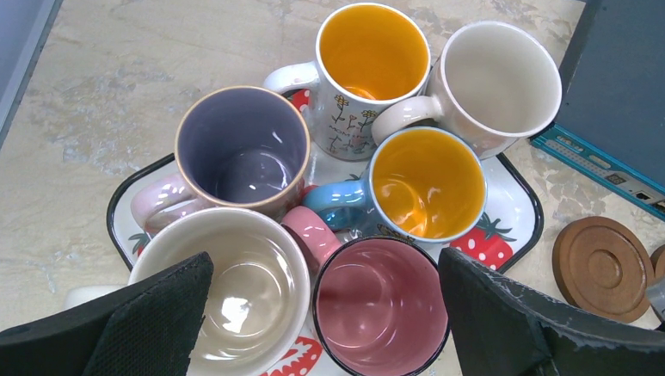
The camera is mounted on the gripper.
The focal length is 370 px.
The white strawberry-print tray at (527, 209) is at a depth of 15 inches.
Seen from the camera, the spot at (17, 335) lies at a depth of 3 inches.
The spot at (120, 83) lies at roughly 15 inches from the camera.
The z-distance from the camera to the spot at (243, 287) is 12 inches.
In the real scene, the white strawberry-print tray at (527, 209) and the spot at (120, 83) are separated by 17 inches, point to point.
